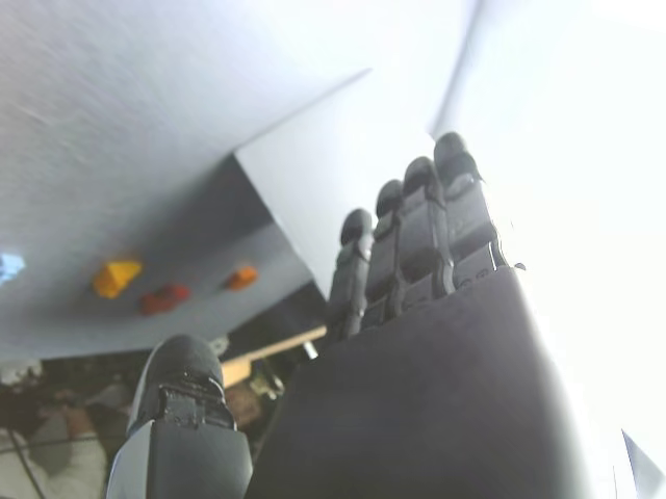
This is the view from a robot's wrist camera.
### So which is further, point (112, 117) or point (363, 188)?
Point (363, 188)

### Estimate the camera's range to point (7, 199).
20.4 centimetres

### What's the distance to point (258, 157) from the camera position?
28.3 centimetres

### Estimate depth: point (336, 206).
27.1 centimetres

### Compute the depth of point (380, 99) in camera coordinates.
29.3 centimetres

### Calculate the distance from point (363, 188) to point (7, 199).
23.2 centimetres

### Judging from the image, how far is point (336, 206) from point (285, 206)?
4.1 centimetres

